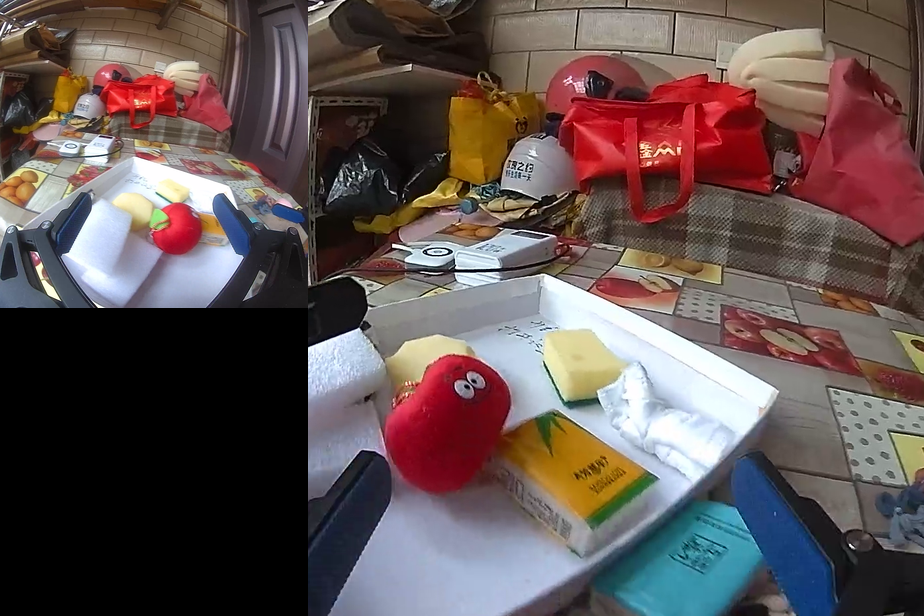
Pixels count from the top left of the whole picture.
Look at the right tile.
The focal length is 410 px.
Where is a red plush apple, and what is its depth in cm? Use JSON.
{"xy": [446, 420], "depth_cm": 16.9}
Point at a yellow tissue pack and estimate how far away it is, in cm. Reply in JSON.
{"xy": [578, 476], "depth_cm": 17.8}
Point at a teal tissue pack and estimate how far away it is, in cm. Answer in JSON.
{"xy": [683, 575], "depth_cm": 12.9}
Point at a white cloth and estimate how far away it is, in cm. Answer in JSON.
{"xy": [665, 420], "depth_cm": 21.8}
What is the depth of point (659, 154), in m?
0.67
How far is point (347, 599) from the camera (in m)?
0.13
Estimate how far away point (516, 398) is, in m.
0.28
